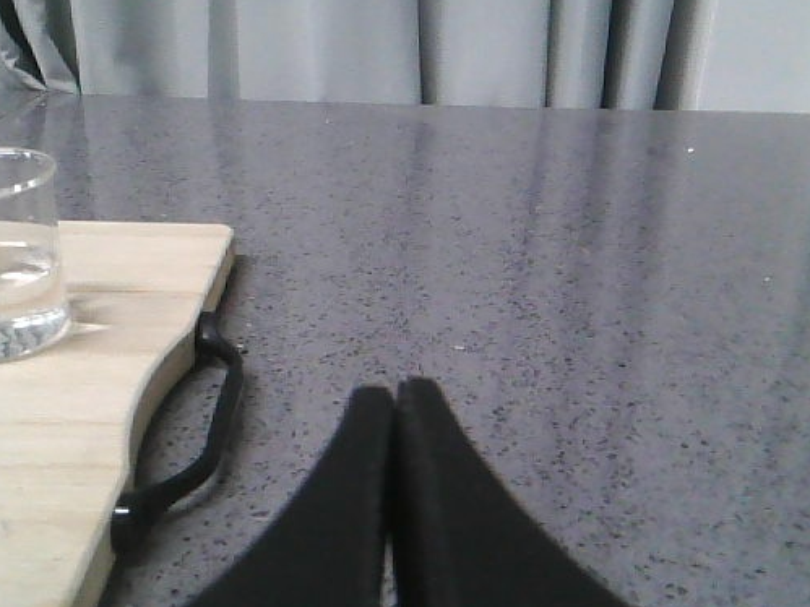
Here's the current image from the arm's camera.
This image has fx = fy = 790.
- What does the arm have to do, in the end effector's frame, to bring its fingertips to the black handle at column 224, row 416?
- left: 55 mm, then down: 75 mm, then forward: 116 mm
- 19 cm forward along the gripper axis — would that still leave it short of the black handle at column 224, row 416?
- no
